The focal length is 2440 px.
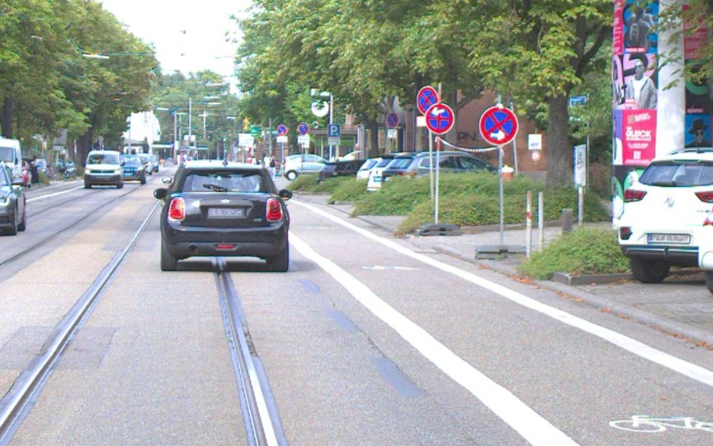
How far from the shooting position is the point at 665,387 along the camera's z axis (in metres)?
16.8

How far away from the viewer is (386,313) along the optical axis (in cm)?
2427

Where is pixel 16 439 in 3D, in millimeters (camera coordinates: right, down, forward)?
(-1802, 1144, 12894)

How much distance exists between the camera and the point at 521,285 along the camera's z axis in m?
30.1

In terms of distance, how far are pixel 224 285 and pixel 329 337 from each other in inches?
330

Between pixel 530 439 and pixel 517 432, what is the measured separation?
0.45 m

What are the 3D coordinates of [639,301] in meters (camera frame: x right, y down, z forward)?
(3.04, 0.83, 26.51)

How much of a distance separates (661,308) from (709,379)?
7729 millimetres

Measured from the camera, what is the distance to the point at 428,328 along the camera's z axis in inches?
867

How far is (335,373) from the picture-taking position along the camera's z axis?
1709 centimetres

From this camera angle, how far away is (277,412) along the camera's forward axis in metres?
14.6

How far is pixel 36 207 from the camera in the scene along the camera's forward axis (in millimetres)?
46698

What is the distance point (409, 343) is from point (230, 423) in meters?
6.29

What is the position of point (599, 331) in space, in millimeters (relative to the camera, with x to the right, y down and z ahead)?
(2178, 967, 22106)

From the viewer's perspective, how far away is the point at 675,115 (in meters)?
36.9

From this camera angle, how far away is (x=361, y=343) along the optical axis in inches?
797

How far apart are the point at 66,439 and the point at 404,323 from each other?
10.1 m
